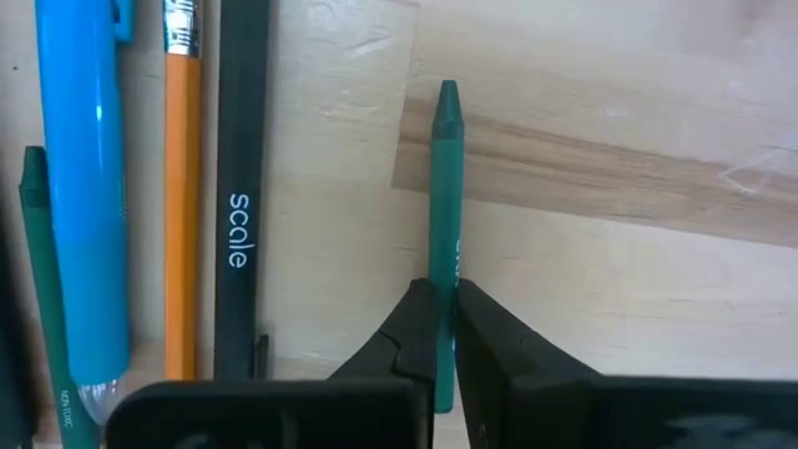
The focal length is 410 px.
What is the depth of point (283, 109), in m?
0.097
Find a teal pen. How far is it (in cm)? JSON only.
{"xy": [447, 154], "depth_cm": 9.6}
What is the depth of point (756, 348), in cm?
12.2
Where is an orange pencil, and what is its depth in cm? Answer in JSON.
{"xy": [190, 105], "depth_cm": 9.3}
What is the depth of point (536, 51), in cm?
9.7
